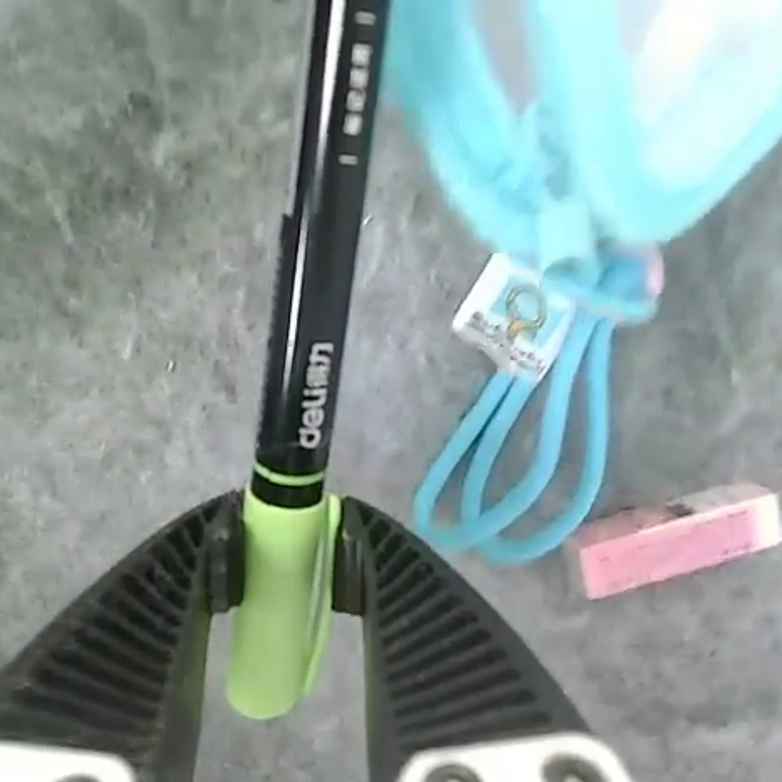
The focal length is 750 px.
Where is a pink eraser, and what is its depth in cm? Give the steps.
Position in the image: (677, 539)
Edge pixels: (667, 503), (686, 572)
Apparent size = √((686 − 667)² + (572 − 503)²) = 72 px
Real size ≈ 2.0 cm
Depth = focal length × real size ÷ apparent size = 750 × 2.0 ÷ 72 = 20.8 cm
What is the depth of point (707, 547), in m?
0.217
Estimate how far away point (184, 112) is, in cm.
19.3
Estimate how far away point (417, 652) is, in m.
0.095
